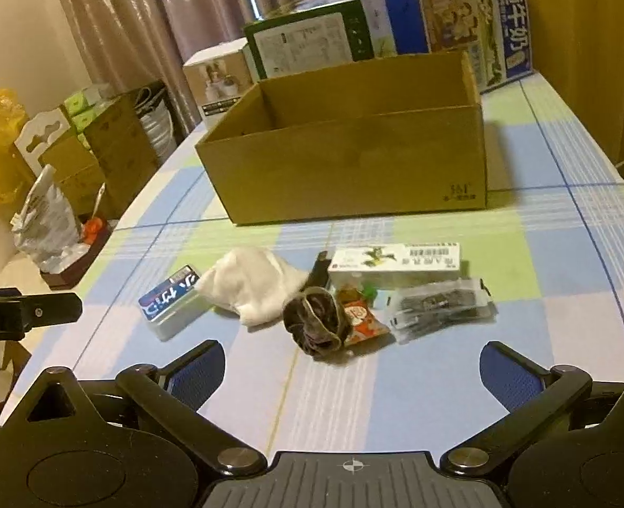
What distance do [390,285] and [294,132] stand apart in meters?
0.192

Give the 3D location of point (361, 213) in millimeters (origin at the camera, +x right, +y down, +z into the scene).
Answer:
(59, -49, 475)

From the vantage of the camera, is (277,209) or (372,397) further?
(277,209)

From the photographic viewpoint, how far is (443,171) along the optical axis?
40.5 centimetres

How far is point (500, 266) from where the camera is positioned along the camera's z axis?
0.359 meters

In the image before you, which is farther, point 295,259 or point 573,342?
point 295,259

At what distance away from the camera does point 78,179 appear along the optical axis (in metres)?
1.233

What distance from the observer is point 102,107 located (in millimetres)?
1365

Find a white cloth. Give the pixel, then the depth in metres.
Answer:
(253, 282), 0.388 metres

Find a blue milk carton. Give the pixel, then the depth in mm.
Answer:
(464, 26), 554 mm

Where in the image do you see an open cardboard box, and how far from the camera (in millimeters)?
[353,166], 429 millimeters

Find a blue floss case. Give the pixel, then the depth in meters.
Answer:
[169, 299], 0.415 meters

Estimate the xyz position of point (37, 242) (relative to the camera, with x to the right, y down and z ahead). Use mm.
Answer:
(-952, -37, 1116)

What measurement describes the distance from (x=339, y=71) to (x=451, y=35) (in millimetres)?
207

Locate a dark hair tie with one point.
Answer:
(313, 319)

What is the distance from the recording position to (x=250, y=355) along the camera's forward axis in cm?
36.9

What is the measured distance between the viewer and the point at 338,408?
0.301 meters

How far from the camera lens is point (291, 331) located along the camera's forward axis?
1.143 feet

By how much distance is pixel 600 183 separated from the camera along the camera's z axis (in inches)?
15.48

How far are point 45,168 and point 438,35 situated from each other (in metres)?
1.238

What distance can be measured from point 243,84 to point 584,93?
76.0 centimetres

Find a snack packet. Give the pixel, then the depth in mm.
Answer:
[364, 322], 336 mm

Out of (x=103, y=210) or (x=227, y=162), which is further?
(x=103, y=210)
